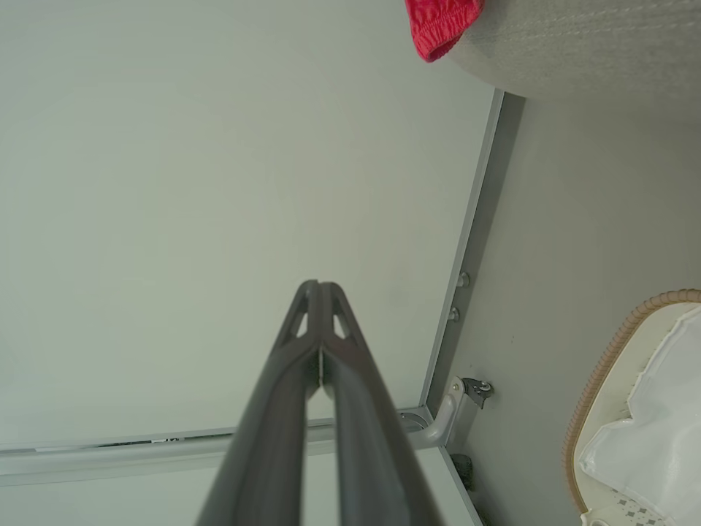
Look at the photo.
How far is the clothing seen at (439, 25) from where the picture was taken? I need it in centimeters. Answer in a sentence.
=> The clothing seen at (439, 25) appears at a camera distance of 24.6 cm.
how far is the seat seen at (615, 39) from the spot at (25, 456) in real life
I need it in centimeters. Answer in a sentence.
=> A string stretched from the spot at (25, 456) to the seat seen at (615, 39) would measure 113.9 cm.
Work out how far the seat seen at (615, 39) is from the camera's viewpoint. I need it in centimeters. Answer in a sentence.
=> The camera is separated from the seat seen at (615, 39) by 18.0 cm.
